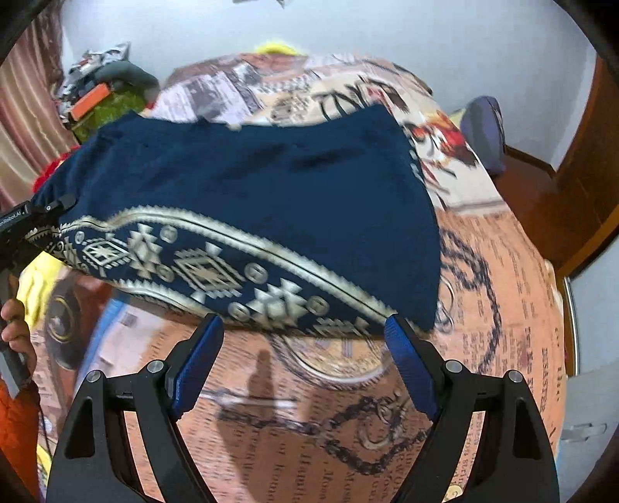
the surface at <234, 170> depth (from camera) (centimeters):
18.0
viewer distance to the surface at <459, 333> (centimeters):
16.9
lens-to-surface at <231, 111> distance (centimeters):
43.7
